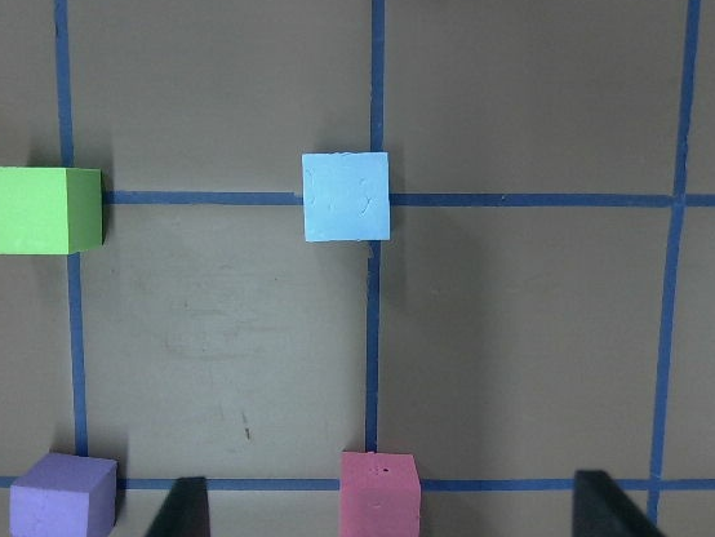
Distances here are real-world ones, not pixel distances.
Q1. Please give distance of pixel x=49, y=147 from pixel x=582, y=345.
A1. 45.2 cm.

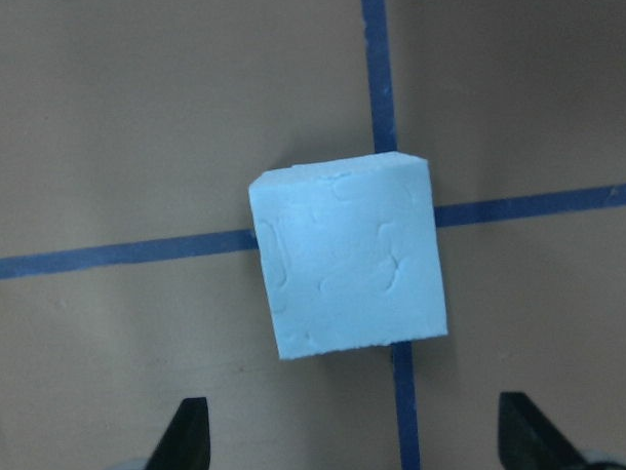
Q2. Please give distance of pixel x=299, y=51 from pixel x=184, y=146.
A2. 6.3 cm.

